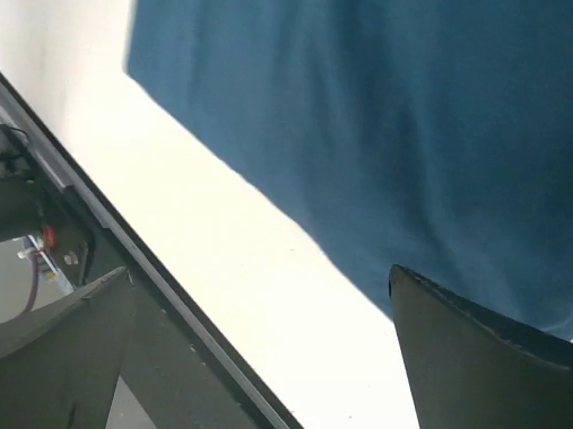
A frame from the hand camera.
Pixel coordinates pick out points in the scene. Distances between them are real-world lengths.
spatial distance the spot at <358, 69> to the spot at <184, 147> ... 0.15 m
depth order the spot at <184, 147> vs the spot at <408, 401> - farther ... the spot at <184, 147>
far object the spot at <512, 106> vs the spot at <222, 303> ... the spot at <222, 303>
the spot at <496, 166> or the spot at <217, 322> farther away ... the spot at <217, 322>
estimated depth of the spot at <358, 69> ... 0.17 m
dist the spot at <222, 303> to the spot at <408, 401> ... 0.14 m
